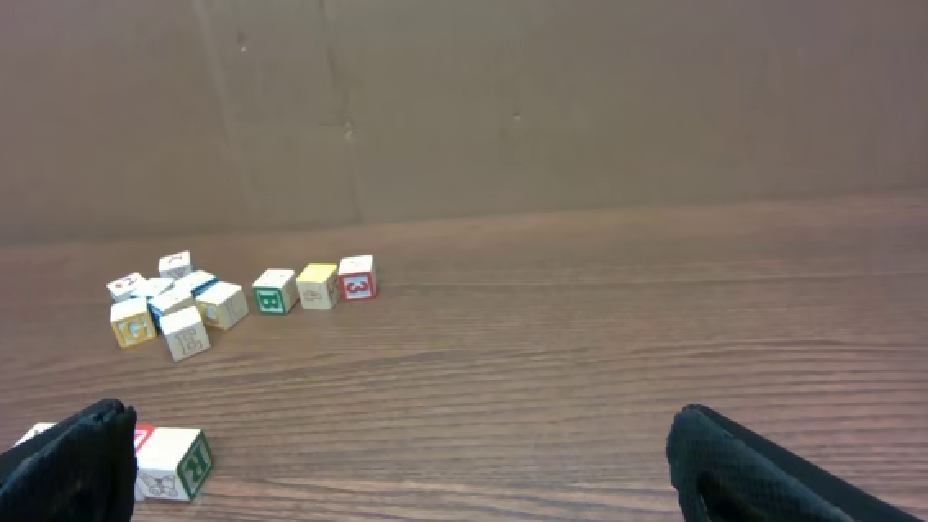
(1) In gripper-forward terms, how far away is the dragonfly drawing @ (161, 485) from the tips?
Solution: 5.7 inches.
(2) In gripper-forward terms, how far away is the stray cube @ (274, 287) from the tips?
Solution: 13.4 inches.
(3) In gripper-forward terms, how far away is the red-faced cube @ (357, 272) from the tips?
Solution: 13.8 inches.
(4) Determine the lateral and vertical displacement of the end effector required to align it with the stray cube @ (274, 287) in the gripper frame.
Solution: Left 5.1 inches / down 6.7 inches.
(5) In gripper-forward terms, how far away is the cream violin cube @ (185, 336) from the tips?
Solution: 11.4 inches.
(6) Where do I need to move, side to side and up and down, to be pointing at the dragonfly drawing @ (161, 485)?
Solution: Left 5.9 inches / down 7.4 inches.
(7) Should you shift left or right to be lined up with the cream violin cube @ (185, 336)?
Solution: Left.
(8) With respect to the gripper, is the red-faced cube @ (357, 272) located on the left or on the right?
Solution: Left.
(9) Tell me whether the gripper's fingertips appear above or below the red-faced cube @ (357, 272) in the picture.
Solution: Below.
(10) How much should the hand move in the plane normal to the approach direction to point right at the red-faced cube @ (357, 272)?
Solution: Left 2.2 inches / down 6.2 inches.
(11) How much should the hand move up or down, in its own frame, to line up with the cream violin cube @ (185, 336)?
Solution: Down 7.3 inches.
